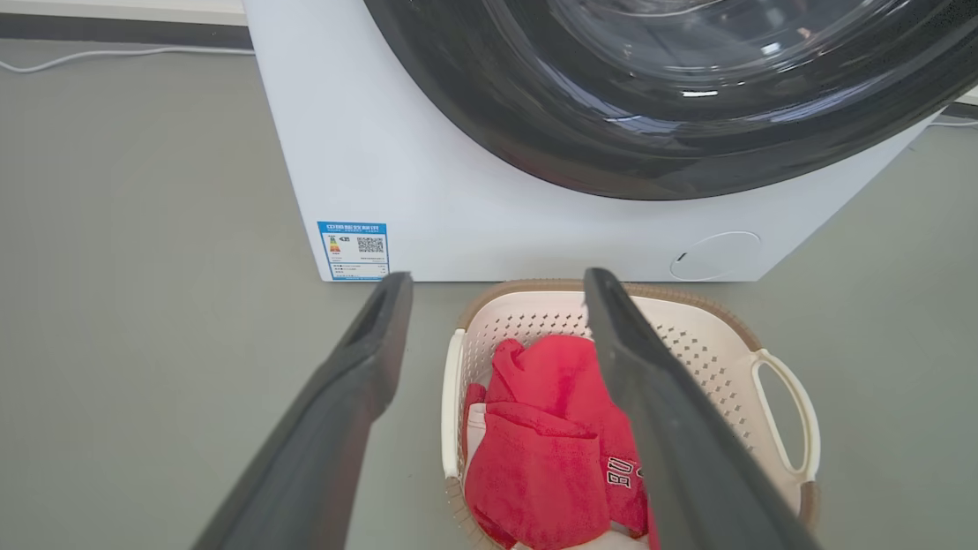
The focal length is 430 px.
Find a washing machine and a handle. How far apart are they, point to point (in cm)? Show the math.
Washing machine: at (614, 92), depth ≈ 32.1 cm
Handle: at (449, 410), depth ≈ 34.8 cm
Difference across the image ≈ 27.8 cm
Depth difference = 34.8 - 32.1 = 2.7 cm
Total distance = √(difference across the image² + depth difference²) = √(27.8² + 2.7²) = 27.9 cm
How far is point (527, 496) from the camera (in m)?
0.377
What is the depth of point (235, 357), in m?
0.484
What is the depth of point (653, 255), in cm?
52.2
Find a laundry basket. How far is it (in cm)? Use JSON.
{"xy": [524, 310], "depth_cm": 43.8}
